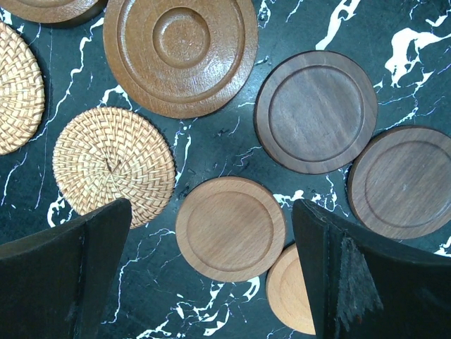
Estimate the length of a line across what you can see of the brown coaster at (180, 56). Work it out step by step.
Physical size ≈ 10.4 cm
Edges: (108, 59), (254, 59)
Size in pixels = 254 - 108 = 146 px
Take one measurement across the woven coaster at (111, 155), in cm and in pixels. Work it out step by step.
Physical size ≈ 9.8 cm
Edges: (54, 149), (174, 180)
Size in pixels = sqrt((174 - 54)^2 + (180 - 149)^2) = 124 px
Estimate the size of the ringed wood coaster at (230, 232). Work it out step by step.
Physical size ≈ 8.8 cm
Edges: (175, 229), (285, 229)
Size in pixels = 285 - 175 = 110 px
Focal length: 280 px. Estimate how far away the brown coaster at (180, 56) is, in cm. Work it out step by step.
Depth = focal length * physical size / size in pixels = 280 * 10.4 / 146 = 19.9 cm
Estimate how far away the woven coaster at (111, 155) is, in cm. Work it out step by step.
Depth = focal length * physical size / size in pixels = 280 * 9.8 / 124 = 22.1 cm
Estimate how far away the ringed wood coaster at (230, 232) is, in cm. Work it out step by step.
Depth = focal length * physical size / size in pixels = 280 * 8.8 / 110 = 22.4 cm
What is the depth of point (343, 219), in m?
0.109
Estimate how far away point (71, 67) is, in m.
0.209
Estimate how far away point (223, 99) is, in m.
0.199
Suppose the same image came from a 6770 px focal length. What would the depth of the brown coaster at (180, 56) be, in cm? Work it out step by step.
Depth = focal length * physical size / size in pixels = 6770 * 10.4 / 146 = 482.2 cm
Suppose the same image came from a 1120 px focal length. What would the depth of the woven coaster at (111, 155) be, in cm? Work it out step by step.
Depth = focal length * physical size / size in pixels = 1120 * 9.8 / 124 = 88.5 cm
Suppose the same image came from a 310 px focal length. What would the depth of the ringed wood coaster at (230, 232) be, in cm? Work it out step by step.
Depth = focal length * physical size / size in pixels = 310 * 8.8 / 110 = 24.8 cm
